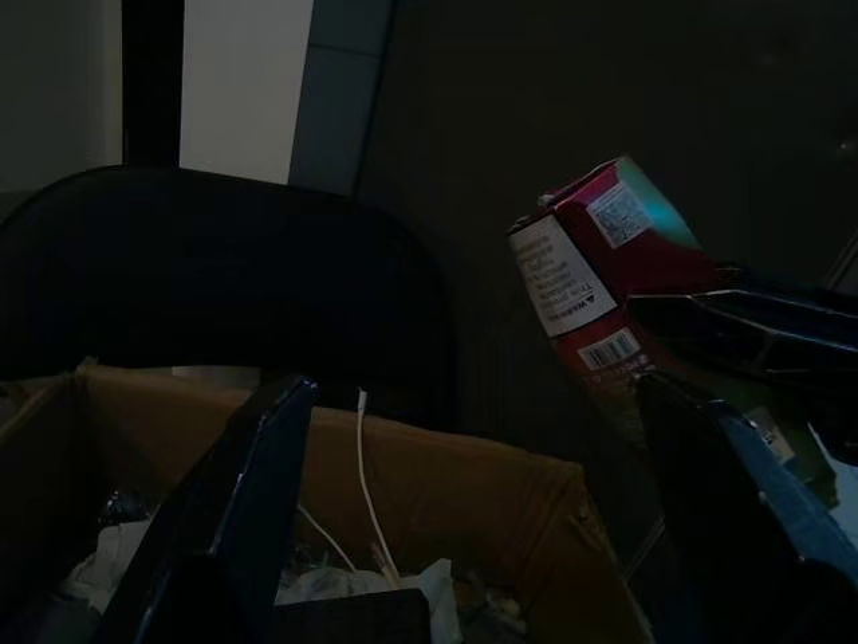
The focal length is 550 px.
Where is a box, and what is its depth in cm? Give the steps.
Pixel: (606, 240)
Edges: (555, 347), (699, 247)
Apparent size = √((699 − 555)² + (347 − 247)²) = 175 px
Actual size ≈ 6.3 cm
Depth = focal length × actual size ÷ apparent size = 550 × 6.3 ÷ 175 = 19.8 cm
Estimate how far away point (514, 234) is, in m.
0.22
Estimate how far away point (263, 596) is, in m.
0.08
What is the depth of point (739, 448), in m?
0.08
